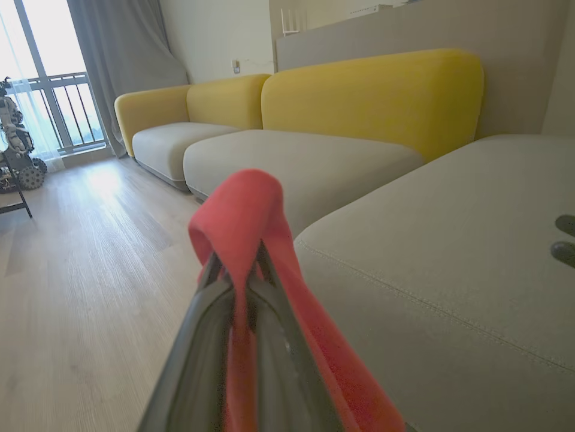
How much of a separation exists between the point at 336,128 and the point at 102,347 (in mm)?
1295

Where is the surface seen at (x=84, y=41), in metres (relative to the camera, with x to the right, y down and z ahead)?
(-2.102, -1.824, 2.681)

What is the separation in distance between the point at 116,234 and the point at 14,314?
584 mm

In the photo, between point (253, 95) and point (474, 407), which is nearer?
point (474, 407)

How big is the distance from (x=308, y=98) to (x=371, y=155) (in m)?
0.643

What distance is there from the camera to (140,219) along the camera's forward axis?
62.21 inches

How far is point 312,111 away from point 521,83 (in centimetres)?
83.0

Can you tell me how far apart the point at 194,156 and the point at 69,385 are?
1.130 metres

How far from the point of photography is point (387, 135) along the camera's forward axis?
49.40 inches

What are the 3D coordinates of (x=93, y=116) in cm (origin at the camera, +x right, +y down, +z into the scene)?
(-226.5, -116.2, 309.2)

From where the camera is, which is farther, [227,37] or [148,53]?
[148,53]

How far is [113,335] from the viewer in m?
0.839

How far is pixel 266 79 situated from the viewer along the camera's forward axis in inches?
73.94

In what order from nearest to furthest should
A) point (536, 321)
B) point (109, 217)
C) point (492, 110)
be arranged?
point (536, 321) < point (492, 110) < point (109, 217)

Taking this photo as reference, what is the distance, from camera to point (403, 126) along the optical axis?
1.197 meters

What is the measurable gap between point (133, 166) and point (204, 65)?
4.061 ft

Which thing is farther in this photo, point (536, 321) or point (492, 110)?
point (492, 110)

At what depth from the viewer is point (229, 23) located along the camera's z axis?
230.6cm

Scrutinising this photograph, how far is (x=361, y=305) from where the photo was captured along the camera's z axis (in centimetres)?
51.4

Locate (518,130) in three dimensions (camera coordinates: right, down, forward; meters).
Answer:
(0.874, -0.325, 1.190)

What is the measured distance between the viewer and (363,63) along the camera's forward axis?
131.1cm

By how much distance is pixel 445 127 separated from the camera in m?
1.148

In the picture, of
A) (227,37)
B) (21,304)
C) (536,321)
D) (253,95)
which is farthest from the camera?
(227,37)
